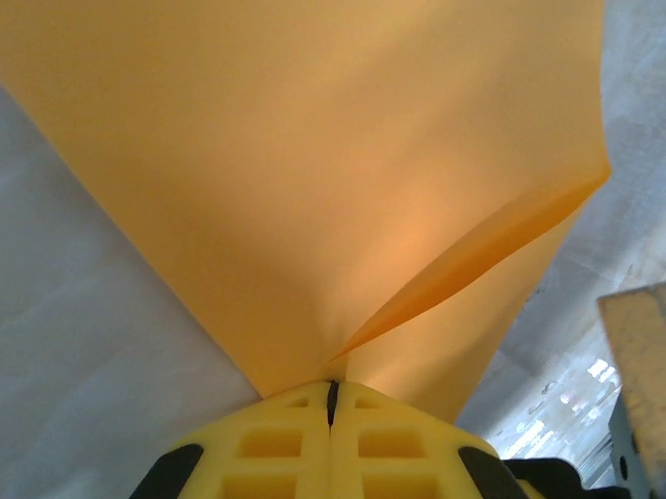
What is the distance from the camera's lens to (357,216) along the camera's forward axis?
0.215 ft

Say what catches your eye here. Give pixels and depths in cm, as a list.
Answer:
- orange paper (312, 187): 5.9 cm

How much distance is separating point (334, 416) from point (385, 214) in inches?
1.46

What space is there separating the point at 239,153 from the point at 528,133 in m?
0.058

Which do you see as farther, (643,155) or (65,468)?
(643,155)

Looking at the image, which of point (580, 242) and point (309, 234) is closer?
point (309, 234)

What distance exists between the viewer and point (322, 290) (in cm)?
6.9

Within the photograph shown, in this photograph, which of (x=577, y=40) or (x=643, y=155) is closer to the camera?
(x=577, y=40)

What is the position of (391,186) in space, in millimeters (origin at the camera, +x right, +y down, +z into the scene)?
(11, -11, 67)

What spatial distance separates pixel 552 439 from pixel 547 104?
180mm

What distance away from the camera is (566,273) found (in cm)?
11.5

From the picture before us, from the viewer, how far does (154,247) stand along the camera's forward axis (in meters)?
0.050

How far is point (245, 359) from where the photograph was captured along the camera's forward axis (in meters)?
0.066

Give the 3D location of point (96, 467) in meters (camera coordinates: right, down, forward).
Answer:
(-0.033, 0.031, 0.058)

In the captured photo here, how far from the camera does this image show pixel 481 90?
0.220 feet

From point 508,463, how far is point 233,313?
10.2cm

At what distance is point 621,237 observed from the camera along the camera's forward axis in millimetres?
123

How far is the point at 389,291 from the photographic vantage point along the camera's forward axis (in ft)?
0.257
